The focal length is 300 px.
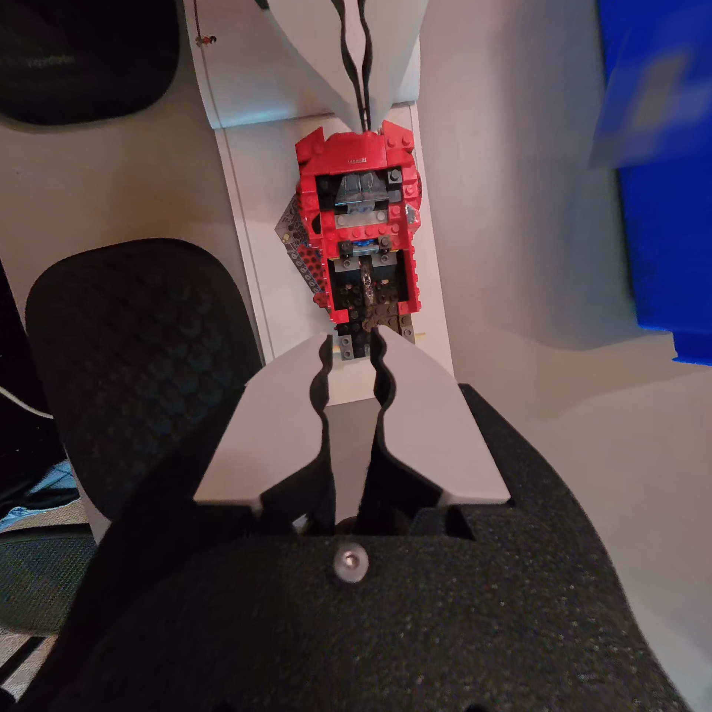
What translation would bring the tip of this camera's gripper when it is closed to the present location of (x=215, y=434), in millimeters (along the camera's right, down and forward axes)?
(-35, 30, -66)

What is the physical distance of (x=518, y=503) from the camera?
0.062 metres

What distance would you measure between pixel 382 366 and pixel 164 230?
179mm

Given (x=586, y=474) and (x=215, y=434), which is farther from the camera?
(x=586, y=474)

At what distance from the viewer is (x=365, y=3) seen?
0.105m

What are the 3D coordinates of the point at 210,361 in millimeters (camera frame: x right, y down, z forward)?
(-90, 3, 184)

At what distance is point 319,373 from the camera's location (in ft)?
0.325

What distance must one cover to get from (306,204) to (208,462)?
0.145 m

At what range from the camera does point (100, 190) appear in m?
0.185

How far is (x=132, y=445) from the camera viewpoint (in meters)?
0.186

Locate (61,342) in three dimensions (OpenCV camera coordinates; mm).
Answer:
(-174, -8, 177)

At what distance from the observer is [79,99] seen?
0.551ft

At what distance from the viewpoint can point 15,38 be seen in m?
0.156

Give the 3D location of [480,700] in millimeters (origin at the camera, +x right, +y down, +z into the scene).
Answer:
(15, 43, 37)

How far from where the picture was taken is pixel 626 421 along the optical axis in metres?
0.226

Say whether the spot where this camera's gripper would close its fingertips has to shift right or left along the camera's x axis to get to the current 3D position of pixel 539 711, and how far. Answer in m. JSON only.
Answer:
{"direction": "right", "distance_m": 0.024}

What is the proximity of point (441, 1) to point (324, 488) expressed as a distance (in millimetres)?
280

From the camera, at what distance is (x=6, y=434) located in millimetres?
200

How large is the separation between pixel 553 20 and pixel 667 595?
0.433 meters

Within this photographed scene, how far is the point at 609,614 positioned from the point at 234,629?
57mm

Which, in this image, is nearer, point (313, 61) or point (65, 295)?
point (313, 61)

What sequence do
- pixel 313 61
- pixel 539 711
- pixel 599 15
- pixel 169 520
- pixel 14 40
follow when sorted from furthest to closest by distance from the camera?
1. pixel 599 15
2. pixel 14 40
3. pixel 313 61
4. pixel 169 520
5. pixel 539 711

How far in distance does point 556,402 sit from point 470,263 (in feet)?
0.399

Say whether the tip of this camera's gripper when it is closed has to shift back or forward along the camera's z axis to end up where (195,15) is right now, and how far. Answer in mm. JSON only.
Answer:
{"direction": "forward", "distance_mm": 21}

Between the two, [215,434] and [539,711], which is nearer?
[539,711]

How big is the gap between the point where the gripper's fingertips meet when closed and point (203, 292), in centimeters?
10.2

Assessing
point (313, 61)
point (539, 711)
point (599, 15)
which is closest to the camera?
point (539, 711)
